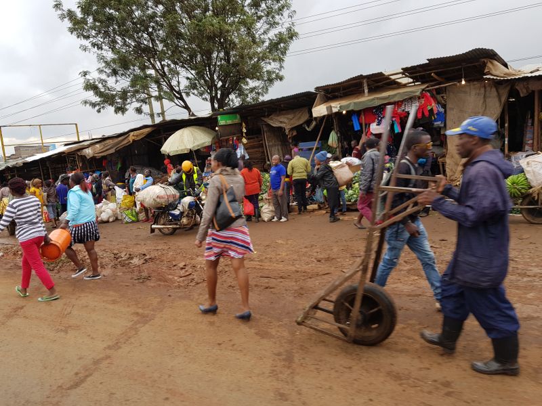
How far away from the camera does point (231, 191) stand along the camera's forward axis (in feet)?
13.1

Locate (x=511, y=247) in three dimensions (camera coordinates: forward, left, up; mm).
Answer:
(6027, -3812, -702)

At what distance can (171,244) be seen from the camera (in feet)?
27.9

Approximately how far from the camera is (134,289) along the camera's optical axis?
549cm

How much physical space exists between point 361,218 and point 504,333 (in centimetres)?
548

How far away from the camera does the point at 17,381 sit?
321cm

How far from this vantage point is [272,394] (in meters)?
2.78

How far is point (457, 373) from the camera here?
284 centimetres

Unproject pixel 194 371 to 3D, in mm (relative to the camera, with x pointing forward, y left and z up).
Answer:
(3152, 631, -1394)

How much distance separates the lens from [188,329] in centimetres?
396

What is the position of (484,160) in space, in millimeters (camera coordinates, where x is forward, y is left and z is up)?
(2594, -1451, 293)

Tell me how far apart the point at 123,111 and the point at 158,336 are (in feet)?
58.0

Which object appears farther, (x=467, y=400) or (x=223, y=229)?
(x=223, y=229)

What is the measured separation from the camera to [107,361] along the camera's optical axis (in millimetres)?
3424

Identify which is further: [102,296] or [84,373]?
[102,296]

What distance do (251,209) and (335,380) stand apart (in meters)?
3.34

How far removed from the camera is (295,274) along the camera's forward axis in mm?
5633

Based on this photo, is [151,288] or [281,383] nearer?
[281,383]

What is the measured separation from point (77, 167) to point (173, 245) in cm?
1320

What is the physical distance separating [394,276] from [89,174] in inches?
626

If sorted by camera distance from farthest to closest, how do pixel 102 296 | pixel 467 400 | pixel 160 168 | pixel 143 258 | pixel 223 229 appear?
pixel 160 168, pixel 143 258, pixel 102 296, pixel 223 229, pixel 467 400

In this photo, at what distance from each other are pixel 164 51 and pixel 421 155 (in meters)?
16.3

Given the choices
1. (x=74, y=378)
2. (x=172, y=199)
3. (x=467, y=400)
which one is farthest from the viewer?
(x=172, y=199)
